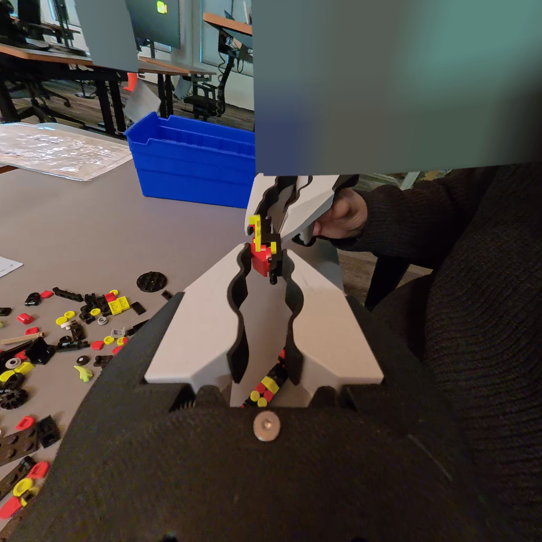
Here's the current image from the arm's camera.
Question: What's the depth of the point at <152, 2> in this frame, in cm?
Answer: The distance between the lens and the point at <152, 2> is 411.6 cm.

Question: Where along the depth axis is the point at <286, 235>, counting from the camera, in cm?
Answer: The depth of the point at <286, 235> is 15.8 cm.

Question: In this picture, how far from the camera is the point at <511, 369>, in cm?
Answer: The distance between the lens and the point at <511, 369> is 14.4 cm.

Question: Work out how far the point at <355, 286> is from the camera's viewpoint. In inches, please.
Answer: The distance between the lens and the point at <355, 286> is 59.4 in.

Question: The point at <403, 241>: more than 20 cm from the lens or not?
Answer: yes

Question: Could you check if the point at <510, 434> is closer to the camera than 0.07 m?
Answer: no

